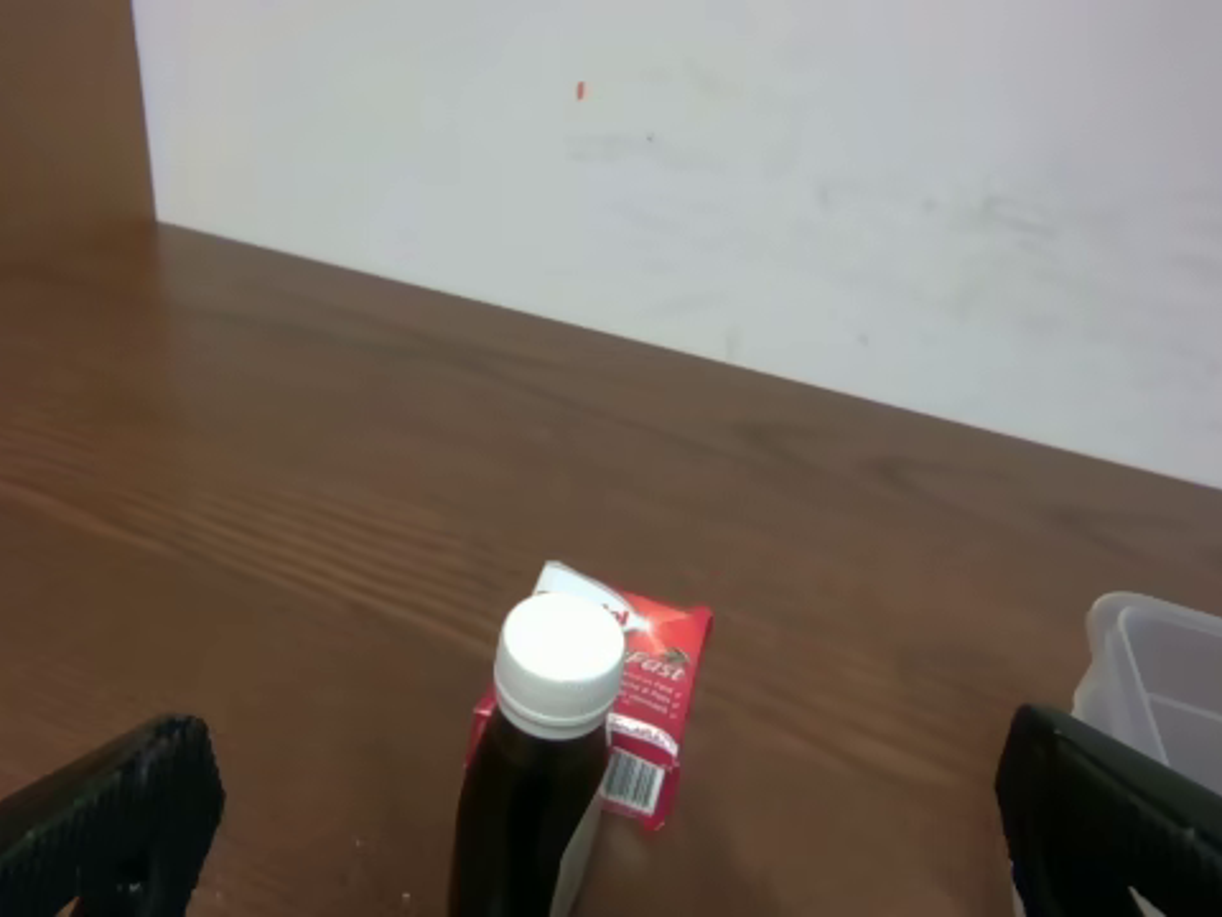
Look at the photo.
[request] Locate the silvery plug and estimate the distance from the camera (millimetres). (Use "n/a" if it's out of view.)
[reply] n/a
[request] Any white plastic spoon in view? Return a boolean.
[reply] False
[request] gripper aperture needed for the white cap? I need it in millimetres. (Use "n/a" if it's out of view.)
[reply] 28
